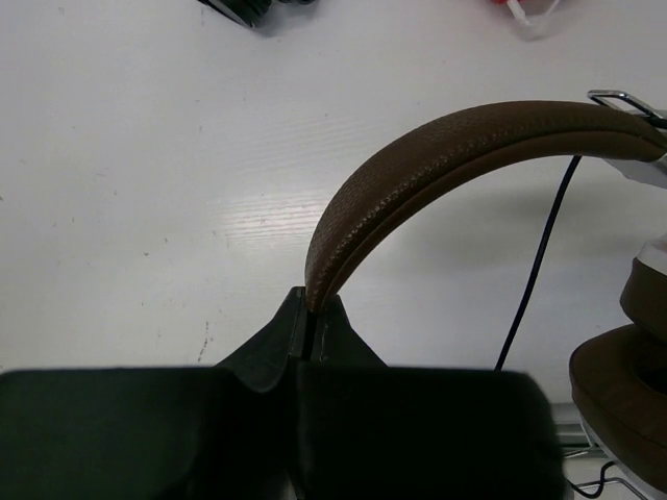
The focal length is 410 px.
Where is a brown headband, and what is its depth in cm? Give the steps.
Position in the image: (466, 145)
Edges: (310, 245), (614, 109)
Size in pixels = √((614 - 310)² + (245 - 109)²) = 333 px
Physical size ≈ 9.2 cm
Depth = focal length × physical size / size in pixels = 410 × 9.2 / 333 = 11.3 cm
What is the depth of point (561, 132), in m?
0.103
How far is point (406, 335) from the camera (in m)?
0.352
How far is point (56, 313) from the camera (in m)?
0.421
